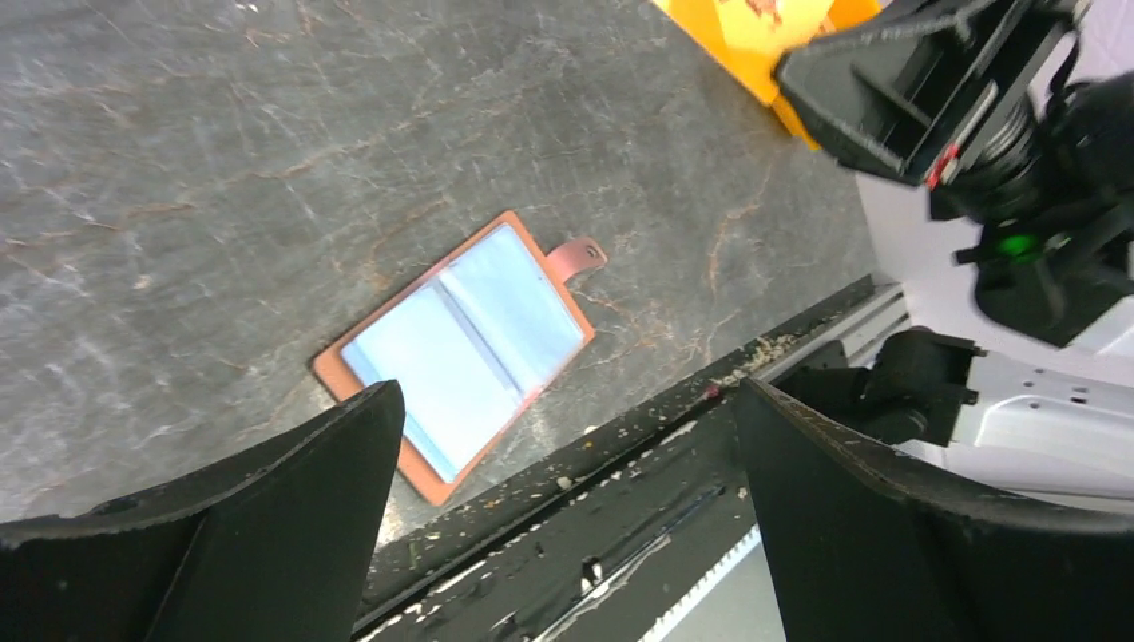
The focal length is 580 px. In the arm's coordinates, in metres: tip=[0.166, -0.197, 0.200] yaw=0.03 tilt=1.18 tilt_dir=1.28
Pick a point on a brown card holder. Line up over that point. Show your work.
Brown card holder: pixel (577, 257)
Going straight down, the gripper lands at: (347, 417)
Error right in the picture ≈ 0.144 m
Error up in the picture ≈ 0.112 m
Picture right, in the arm's axes = (cos(yaw), sin(yaw)) = (cos(0.03), sin(0.03)) = (1.000, 0.030)
Picture up, in the arm's axes = (-sin(yaw), cos(yaw)) = (-0.030, 1.000)
Move = error right * picture right + error up * picture up = 0.144 * (1.000, 0.030) + 0.112 * (-0.030, 1.000) = (0.141, 0.116) m
Goal = tip + move = (0.166, -0.197) + (0.141, 0.116) = (0.307, -0.081) m
Length of the move = sqrt(0.141^2 + 0.116^2) = 0.183 m
Already lined up (within 0.02 m)? 0.183 >= 0.02, so no
